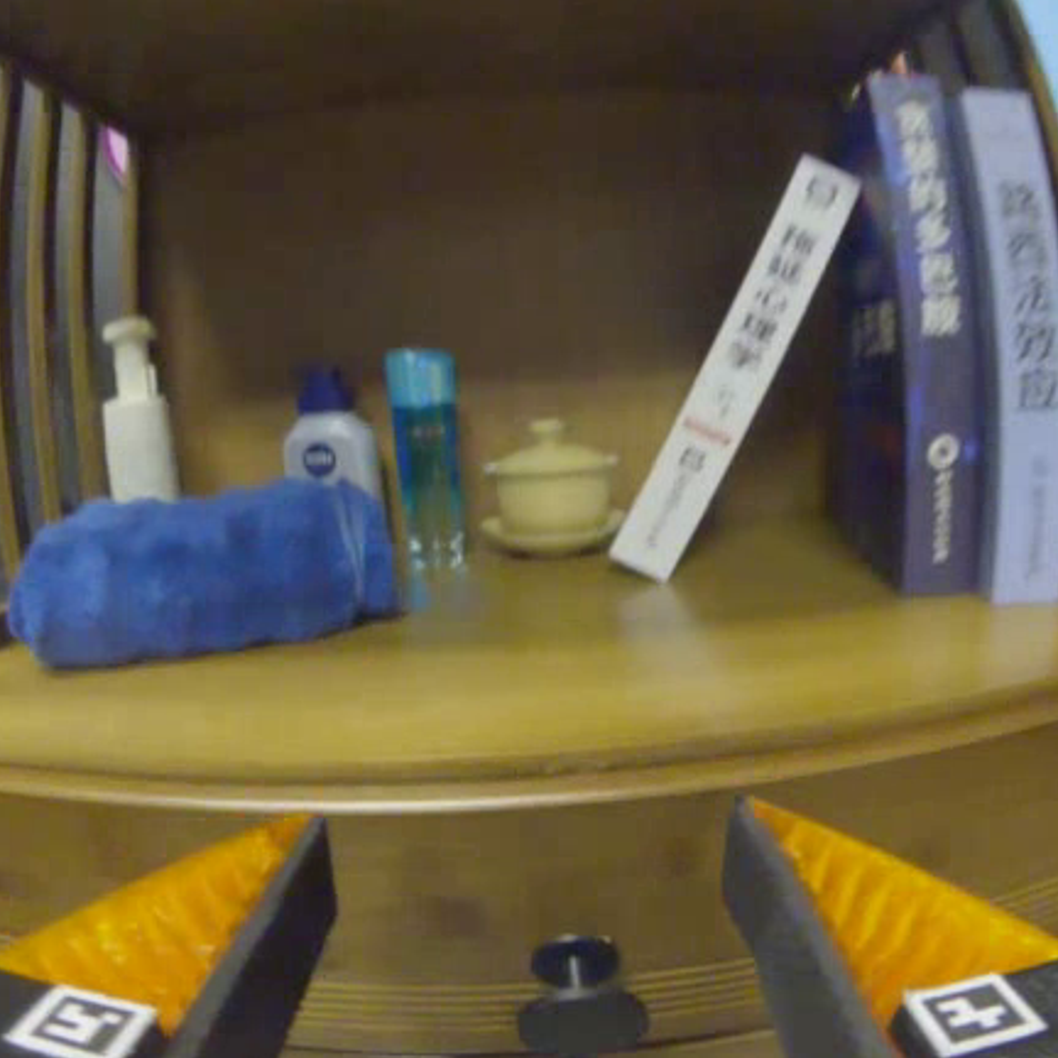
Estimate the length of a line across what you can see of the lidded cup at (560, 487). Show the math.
Actual size ≈ 7.3 cm
Edges: (487, 484), (612, 490)
Size in pixels = √((612 - 487)² + (490 - 484)²) = 125 px
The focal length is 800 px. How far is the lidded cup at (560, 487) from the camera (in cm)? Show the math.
Depth = focal length × actual size / size in pixels = 800 × 7.3 / 125 = 46.7 cm
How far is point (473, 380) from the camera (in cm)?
55.0
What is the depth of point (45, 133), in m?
0.356
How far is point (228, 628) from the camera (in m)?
0.314
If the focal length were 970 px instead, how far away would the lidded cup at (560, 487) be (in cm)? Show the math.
Depth = focal length × actual size / size in pixels = 970 × 7.3 / 125 = 56.6 cm
